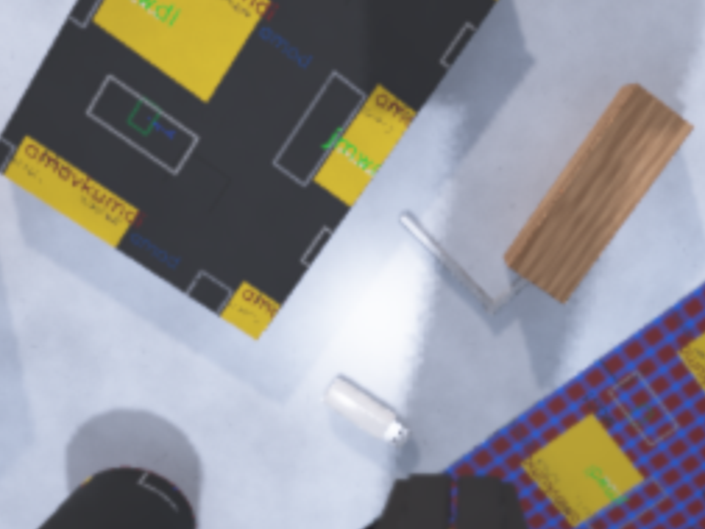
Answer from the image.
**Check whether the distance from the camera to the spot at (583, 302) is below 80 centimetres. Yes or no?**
yes

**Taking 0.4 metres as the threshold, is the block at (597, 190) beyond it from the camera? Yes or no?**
no

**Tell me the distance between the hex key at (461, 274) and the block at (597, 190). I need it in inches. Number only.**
3.0

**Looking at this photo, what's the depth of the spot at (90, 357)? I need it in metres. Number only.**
0.376

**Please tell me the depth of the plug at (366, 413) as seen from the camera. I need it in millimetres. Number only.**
353

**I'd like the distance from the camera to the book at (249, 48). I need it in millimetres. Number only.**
319

